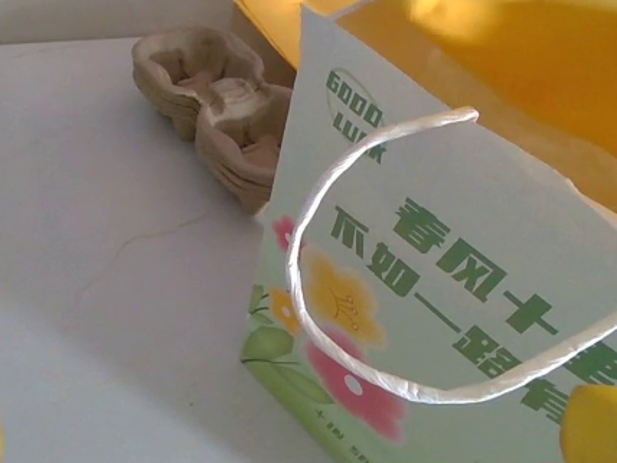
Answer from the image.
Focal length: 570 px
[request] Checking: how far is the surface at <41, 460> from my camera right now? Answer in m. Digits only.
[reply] 0.320
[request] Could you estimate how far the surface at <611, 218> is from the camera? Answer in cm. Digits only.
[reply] 15.5
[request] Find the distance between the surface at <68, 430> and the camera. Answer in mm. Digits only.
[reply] 335
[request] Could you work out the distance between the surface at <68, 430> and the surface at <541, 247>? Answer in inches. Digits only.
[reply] 11.5
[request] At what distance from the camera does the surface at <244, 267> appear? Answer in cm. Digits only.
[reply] 44.1
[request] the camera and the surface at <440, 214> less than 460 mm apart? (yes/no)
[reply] Yes.
